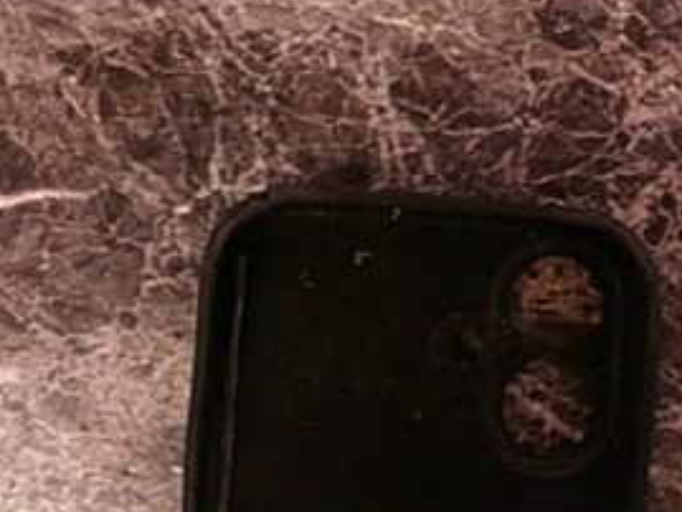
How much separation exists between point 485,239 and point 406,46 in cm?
3.7

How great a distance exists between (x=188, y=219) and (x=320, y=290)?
2.6 centimetres

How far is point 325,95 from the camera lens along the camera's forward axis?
0.15 metres

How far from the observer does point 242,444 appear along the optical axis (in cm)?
14.8

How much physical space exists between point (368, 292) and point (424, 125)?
0.101ft

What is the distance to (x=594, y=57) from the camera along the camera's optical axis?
15.0 centimetres

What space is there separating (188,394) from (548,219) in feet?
0.23

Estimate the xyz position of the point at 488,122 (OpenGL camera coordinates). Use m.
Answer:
(0.026, 0.023, -0.150)

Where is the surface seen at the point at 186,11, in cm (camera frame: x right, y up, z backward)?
(-2.8, 4.5, -15.3)

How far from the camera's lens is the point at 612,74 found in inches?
5.88

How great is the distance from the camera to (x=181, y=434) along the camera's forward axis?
0.15m

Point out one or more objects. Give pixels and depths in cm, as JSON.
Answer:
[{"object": "black phone case", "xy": [401, 366], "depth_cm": 14.7}]

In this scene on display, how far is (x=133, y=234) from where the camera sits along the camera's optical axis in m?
0.15

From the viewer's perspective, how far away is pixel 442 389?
147mm

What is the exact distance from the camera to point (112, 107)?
153 millimetres
